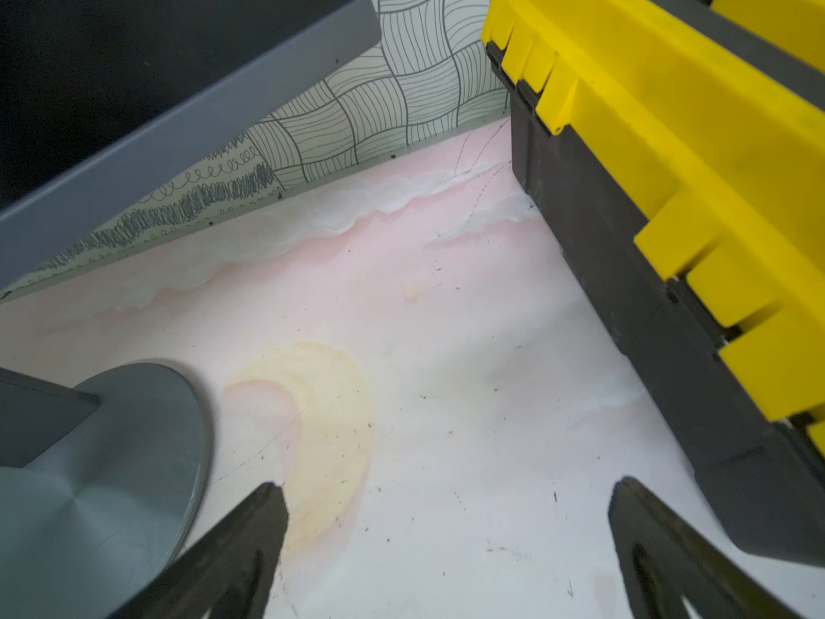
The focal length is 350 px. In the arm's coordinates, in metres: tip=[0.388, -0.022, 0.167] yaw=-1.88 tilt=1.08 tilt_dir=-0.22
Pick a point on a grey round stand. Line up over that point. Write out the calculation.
Grey round stand: pixel (72, 527)
Going straight down, the gripper lands at: (484, 537)
Gap right in the picture ≈ -0.291 m
Gap up in the picture ≈ 0.005 m
Picture right, in the arm's axes = (cos(yaw), sin(yaw)) = (cos(-1.88), sin(-1.88)) = (-0.304, -0.953)
Picture up, in the arm's axes = (-sin(yaw), cos(yaw)) = (0.953, -0.304)
Move = gap right · picture right + gap up · picture up = -0.291 · (-0.304, -0.953) + 0.005 · (0.953, -0.304) = (0.093, 0.276) m
Goal = tip + move = (0.388, -0.022) + (0.093, 0.276) = (0.481, 0.254) m
Length of the move = √(0.093² + 0.276²) = 0.291 m
Lined up to begin with (within 0.02 m)? 0.291 ≥ 0.02, so no
